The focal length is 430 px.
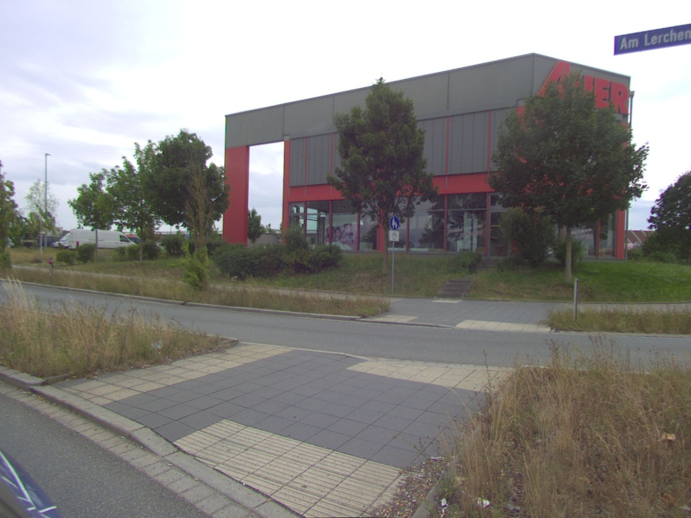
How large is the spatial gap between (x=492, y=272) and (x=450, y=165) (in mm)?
8161

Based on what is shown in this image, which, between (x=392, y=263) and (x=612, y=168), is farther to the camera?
(x=392, y=263)

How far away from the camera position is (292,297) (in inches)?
507

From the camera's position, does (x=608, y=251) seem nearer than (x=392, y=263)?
No

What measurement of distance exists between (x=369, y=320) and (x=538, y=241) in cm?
1221

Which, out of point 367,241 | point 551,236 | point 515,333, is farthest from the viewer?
point 367,241

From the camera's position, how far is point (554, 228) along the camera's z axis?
19.8 m

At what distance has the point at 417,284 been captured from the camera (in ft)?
59.4

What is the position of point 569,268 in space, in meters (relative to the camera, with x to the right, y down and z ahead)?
(8.83, 0.37, 16.78)

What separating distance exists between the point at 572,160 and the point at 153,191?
20.5 meters

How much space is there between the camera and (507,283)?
57.4ft

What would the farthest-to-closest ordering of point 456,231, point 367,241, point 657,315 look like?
point 367,241 → point 456,231 → point 657,315

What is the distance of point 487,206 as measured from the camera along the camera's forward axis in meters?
23.9

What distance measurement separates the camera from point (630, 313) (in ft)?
37.7

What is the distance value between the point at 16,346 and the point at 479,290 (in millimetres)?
14410

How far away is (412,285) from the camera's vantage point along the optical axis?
717 inches

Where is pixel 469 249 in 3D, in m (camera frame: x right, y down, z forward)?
(6.71, -0.48, 23.18)

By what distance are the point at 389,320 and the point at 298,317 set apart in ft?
8.61

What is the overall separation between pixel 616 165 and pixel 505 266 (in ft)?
24.2

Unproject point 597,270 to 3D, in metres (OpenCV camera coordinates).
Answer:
(11.35, 0.48, 19.14)

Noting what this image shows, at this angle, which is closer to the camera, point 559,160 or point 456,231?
point 559,160

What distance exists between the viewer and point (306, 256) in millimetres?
22463

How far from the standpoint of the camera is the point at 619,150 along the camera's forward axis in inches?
570
